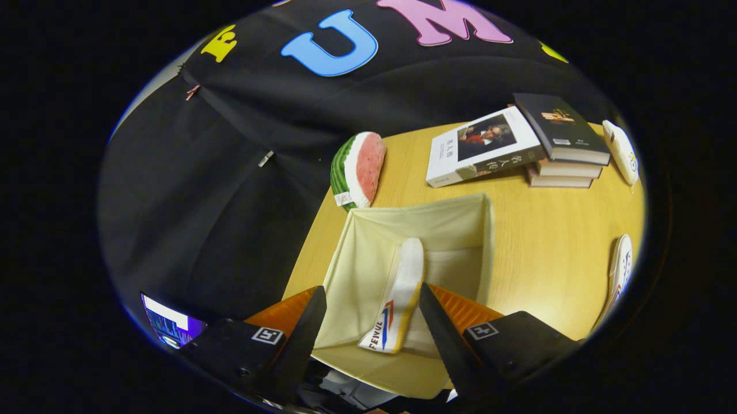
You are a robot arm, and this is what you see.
viewer distance to the cream fabric storage box at column 368, row 224 ... 12 inches
farther from lens, the watermelon-slice toy at column 358, row 170 or the point at column 293, row 322 ... the watermelon-slice toy at column 358, row 170
the white book at column 481, row 148 camera distance ... 13 inches
the point at column 220, row 208 camera range ... 28 inches
3D distance between the white book at column 481, row 148 and the cream fabric storage box at column 368, row 224 ... 12 inches
measured distance the watermelon-slice toy at column 358, row 170 to the point at column 486, row 271 ... 17 inches
the point at column 265, row 203 depth from viewpoint ... 36 inches
camera depth of the point at column 456, row 103 ... 21 inches
